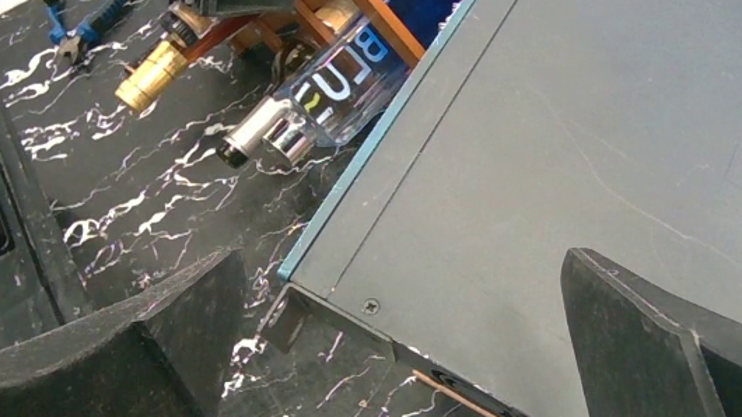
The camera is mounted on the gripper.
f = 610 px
Sideways adjustment for the blue bottle seen at (356, 70), in mm?
Left: 41 mm
How far past the fingertips, in the pointing direction, is the blue bottle seen at (356, 70), in mm?
328 mm
